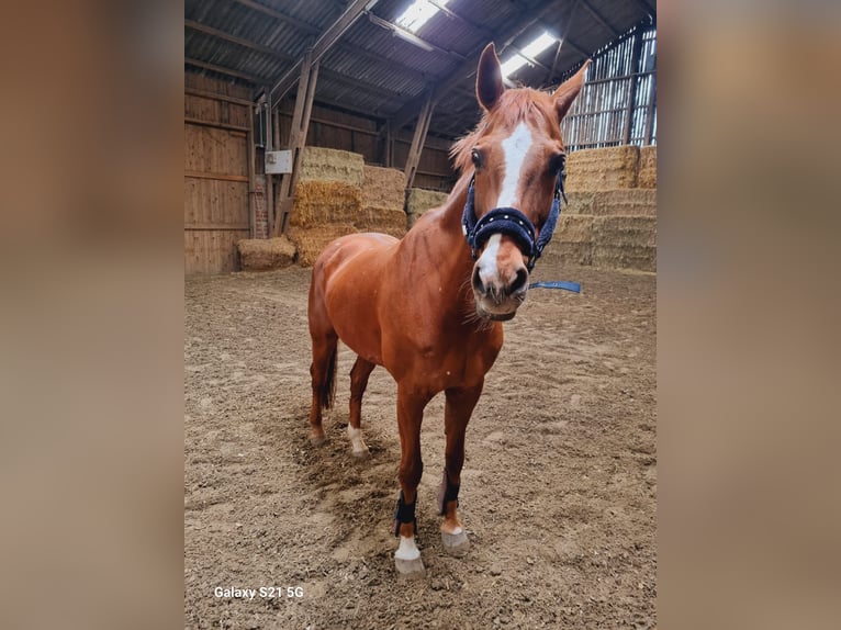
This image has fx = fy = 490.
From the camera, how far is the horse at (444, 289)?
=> 5.4ft from the camera.
